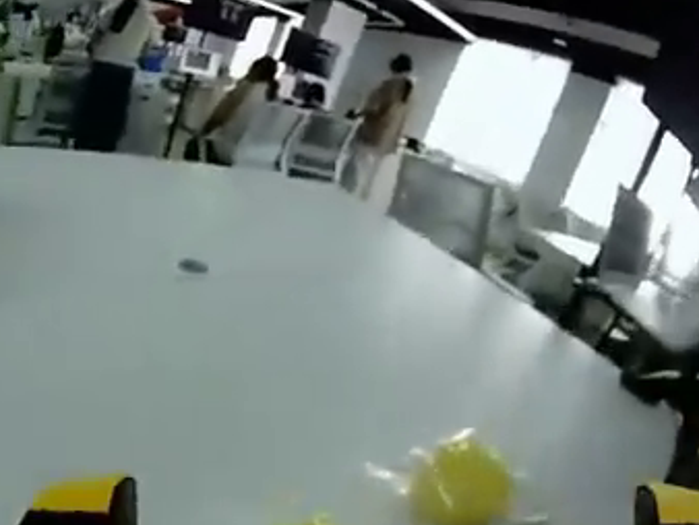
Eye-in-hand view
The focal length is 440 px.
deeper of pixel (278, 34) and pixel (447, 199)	pixel (278, 34)
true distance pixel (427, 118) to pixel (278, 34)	2.47 m
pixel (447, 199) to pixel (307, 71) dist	2.36 m
